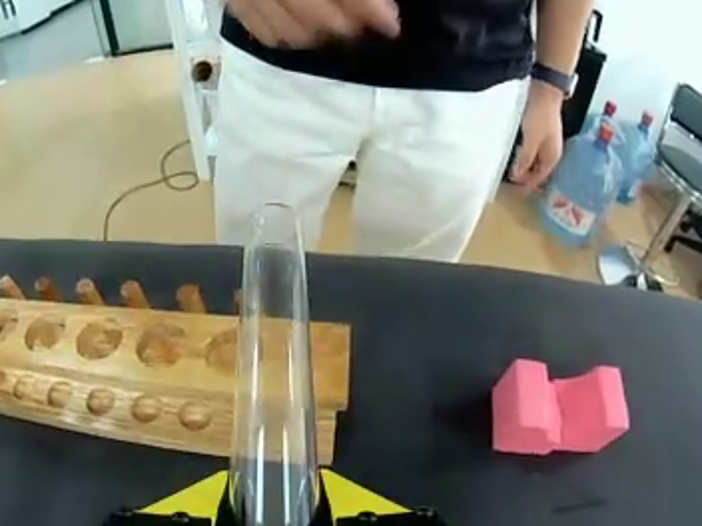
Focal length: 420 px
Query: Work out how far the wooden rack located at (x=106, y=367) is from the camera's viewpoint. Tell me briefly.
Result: The wooden rack located at (x=106, y=367) has a depth from the camera of 0.141 meters.
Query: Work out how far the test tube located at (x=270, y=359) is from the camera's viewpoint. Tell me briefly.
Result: The test tube located at (x=270, y=359) has a depth from the camera of 0.108 meters.
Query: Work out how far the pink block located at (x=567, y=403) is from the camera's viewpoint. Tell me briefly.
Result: The pink block located at (x=567, y=403) has a depth from the camera of 0.223 meters.
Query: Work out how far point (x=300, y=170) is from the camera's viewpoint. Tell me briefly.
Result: Point (x=300, y=170) has a depth from the camera of 0.481 meters.
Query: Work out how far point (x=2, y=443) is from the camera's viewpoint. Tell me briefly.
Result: Point (x=2, y=443) has a depth from the camera of 0.178 meters.
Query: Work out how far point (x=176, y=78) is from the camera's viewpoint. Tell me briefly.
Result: Point (x=176, y=78) has a depth from the camera of 2.347 meters.
